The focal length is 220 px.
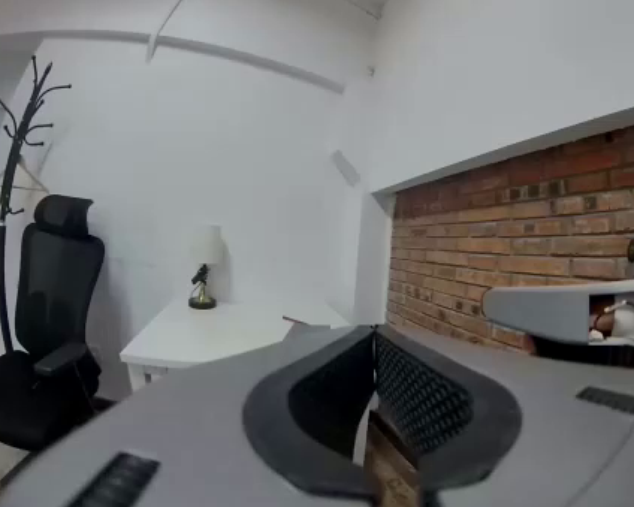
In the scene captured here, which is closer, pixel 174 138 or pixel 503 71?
pixel 503 71

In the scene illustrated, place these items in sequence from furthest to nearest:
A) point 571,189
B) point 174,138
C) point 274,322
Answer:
point 174,138
point 274,322
point 571,189

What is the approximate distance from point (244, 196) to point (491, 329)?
1314 mm

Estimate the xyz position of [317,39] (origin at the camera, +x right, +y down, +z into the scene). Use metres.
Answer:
(-0.084, -1.501, 1.200)

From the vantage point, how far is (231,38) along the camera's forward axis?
1.063m

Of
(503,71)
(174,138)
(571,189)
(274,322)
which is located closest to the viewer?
(571,189)

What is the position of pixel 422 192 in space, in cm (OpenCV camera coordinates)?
(53.4, -30.7, 103.9)

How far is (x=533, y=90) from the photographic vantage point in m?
0.339

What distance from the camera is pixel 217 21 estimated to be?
3.345 ft

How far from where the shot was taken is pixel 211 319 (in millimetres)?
974

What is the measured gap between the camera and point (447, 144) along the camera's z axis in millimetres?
685

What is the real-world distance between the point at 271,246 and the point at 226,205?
32.9 cm

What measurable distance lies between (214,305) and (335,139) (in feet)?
3.740

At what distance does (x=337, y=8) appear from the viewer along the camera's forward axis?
3.943ft

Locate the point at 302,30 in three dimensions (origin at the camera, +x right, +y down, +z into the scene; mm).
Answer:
(-200, -1548, 1165)

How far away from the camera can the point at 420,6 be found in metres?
0.777

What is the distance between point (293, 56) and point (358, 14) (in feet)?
2.822

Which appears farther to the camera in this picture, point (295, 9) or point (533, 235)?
point (295, 9)

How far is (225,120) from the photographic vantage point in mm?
1180

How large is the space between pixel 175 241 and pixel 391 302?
3.994 feet

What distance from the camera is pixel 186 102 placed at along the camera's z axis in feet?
3.646

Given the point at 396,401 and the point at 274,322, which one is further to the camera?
the point at 274,322

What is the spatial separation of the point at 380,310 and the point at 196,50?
2019 mm
